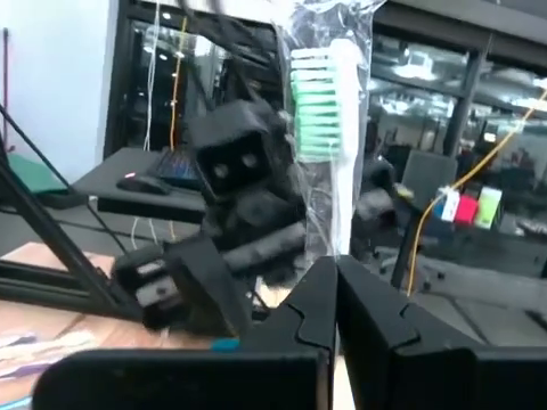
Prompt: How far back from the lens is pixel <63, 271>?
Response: 2.0 feet

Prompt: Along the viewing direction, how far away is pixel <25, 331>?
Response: 1.6 feet

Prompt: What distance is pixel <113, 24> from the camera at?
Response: 9.5 feet

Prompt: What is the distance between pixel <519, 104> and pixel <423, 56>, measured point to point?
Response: 3.2 feet

